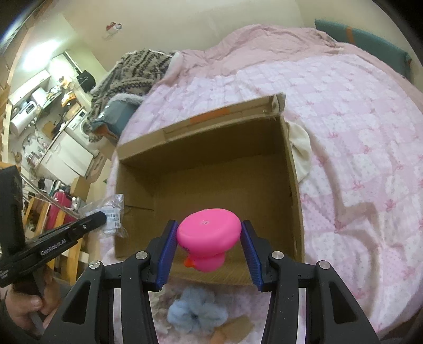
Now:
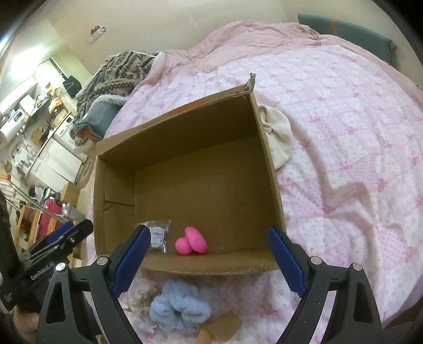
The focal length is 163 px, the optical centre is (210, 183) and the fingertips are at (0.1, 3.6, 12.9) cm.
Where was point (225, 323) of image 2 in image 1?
[238, 326]
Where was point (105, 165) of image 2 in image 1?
[126, 169]
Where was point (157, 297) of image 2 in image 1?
[176, 301]
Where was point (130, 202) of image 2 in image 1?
[150, 207]
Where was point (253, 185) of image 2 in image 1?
[274, 200]
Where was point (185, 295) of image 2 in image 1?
[205, 300]
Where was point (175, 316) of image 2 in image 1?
[192, 320]
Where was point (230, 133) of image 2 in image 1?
[255, 148]
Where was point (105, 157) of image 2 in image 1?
[126, 162]
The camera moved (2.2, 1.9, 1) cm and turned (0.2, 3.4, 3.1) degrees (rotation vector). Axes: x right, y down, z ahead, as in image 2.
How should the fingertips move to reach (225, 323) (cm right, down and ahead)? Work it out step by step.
Match in image 1: (238, 326)
Lens distortion: too large to triangulate
Estimated depth ≈ 15.2 cm
Right of the camera ≈ 1.9 cm
Down from the camera ≈ 18.0 cm
From the fingertips = (right, down, depth) - fingertips = (1.9, 18.0, 15.2) - (0.1, 3.6, 12.9) = (1.8, 14.4, 2.3) cm
Would closing now pinch that exact spot? no
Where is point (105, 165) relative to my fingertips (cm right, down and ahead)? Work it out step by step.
Match in image 1: (126, 169)
Lens distortion: too large to triangulate
Estimated depth ≈ 26.8 cm
Right of the camera ≈ -20.3 cm
Down from the camera ≈ -3.5 cm
From the fingertips = (right, down, depth) - fingertips = (-20.3, -3.5, 26.8) - (0.1, 3.6, 12.9) = (-20.4, -7.1, 13.9) cm
Would closing now pinch that exact spot? no
